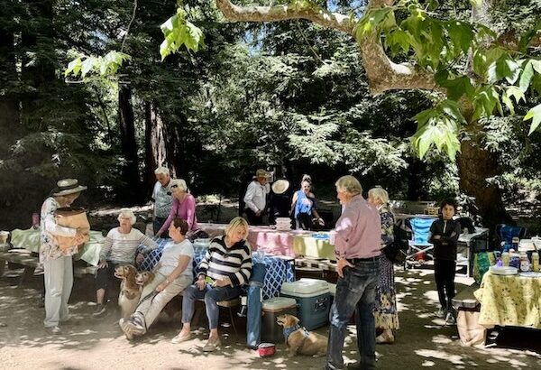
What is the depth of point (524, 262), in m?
5.121
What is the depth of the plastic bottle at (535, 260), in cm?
513.7
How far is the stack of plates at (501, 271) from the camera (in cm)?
503.1
